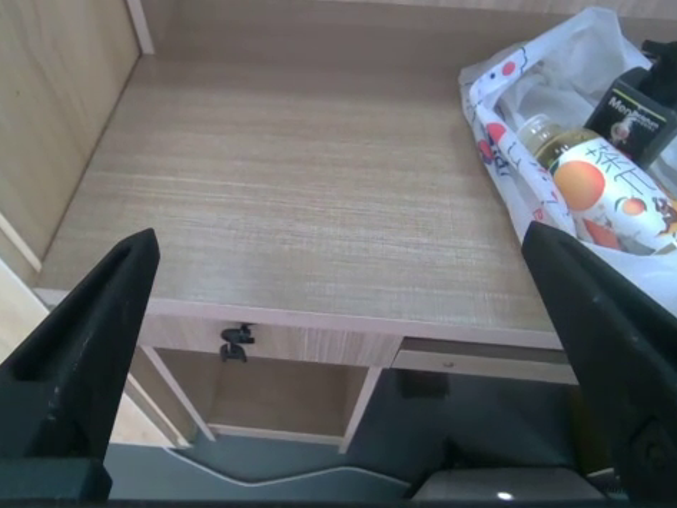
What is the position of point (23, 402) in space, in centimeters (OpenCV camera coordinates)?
(-5.0, 2.4, 7.1)

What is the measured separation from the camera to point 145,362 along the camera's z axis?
61.6 cm

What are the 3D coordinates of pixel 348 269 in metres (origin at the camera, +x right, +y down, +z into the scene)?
(0.007, 0.014, 0.402)

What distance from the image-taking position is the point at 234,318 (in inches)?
15.29

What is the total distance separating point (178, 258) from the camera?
392 millimetres

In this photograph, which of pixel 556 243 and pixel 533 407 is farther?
pixel 533 407

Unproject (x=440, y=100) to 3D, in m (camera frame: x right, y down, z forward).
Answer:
(0.109, -0.168, 0.543)

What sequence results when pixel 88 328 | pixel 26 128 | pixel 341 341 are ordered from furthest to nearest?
pixel 341 341 > pixel 26 128 > pixel 88 328

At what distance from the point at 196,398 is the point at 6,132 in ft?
1.836

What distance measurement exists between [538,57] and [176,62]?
0.390 meters

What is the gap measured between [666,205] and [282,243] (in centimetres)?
30.0

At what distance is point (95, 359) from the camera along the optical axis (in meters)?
0.087

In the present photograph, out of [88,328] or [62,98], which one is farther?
[62,98]

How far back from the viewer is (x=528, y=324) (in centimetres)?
39.0

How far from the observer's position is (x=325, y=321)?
0.385m

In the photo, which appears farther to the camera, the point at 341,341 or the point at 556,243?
the point at 341,341

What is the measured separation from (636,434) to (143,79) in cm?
55.5

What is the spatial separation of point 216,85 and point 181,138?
0.299ft

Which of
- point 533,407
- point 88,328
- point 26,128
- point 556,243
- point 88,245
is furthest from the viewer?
point 533,407

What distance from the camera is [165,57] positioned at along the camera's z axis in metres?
0.546

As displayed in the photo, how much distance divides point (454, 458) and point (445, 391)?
5.49 inches

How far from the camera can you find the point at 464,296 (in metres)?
0.399

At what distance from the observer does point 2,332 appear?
449 millimetres
